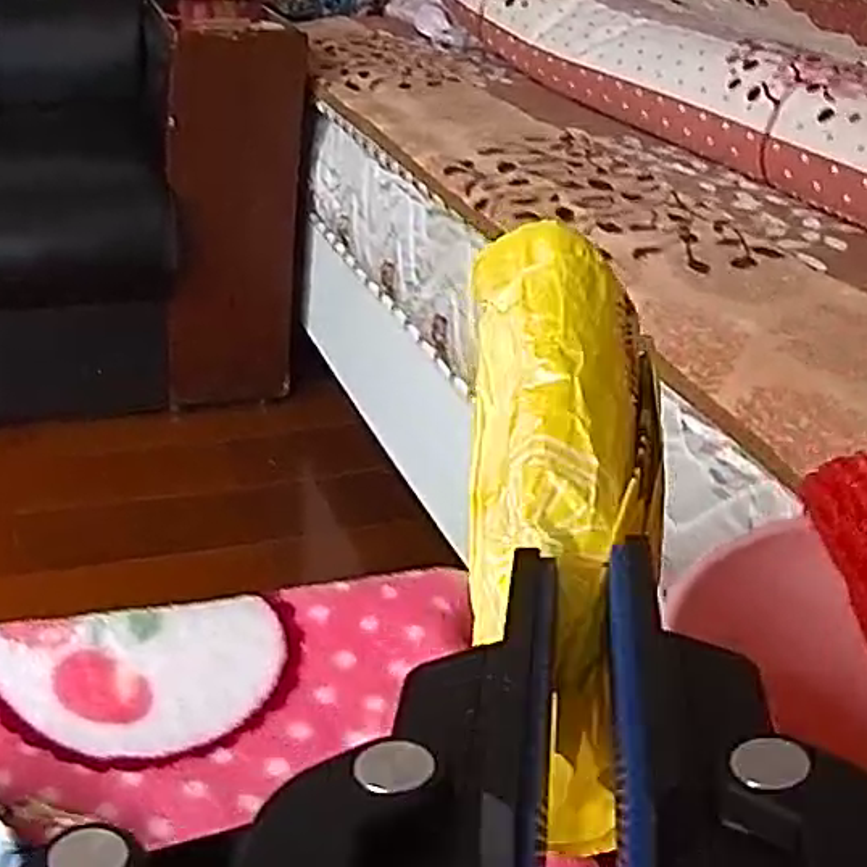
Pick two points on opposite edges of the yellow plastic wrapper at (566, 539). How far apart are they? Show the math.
True size: about 2.7 cm
Opposite edges: (468, 538), (661, 541)
Apparent size = sqrt((661 - 468)^2 + (541 - 538)^2) = 193 px
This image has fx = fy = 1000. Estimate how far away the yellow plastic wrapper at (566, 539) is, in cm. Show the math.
Depth = focal length * true size / apparent size = 1000 * 2.7 / 193 = 14.0 cm
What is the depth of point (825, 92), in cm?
89.3
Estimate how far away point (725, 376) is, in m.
0.623
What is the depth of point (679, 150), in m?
1.034
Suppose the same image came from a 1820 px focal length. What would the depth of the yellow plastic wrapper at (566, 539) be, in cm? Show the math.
Depth = focal length * true size / apparent size = 1820 * 2.7 / 193 = 25.5 cm
